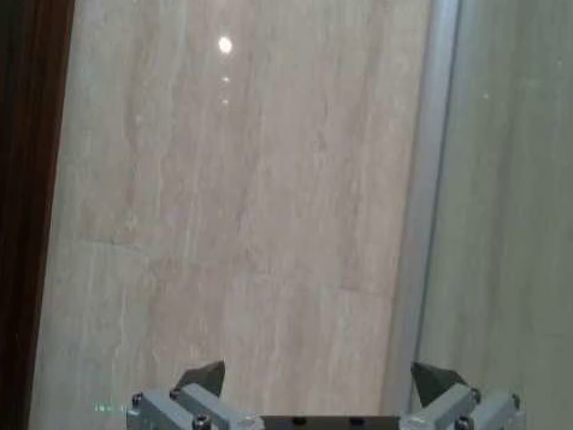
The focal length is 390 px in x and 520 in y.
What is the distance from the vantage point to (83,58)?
53.5cm

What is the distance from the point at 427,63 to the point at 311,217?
24.1cm

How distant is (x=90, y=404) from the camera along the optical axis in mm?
533

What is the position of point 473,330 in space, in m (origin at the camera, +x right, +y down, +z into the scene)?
(0.295, 0.136, 0.596)

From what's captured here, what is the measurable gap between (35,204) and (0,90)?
19.8 cm

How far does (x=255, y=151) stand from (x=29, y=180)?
0.958 ft

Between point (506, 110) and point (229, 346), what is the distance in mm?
506

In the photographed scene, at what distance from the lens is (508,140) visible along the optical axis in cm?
61.1

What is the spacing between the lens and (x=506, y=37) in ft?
1.976

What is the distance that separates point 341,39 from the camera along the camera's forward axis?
0.579 meters

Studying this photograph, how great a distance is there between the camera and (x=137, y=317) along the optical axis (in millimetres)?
541

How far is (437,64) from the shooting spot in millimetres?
561

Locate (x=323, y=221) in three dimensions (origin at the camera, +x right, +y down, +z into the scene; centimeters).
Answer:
(5.4, 0.7, 57.3)

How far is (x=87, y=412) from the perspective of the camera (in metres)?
0.532

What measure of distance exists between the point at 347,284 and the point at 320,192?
11.1 cm

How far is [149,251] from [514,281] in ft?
1.847

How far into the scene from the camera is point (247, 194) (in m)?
0.560

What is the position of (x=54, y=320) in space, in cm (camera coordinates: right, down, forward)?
(-31.2, 10.8, 52.8)
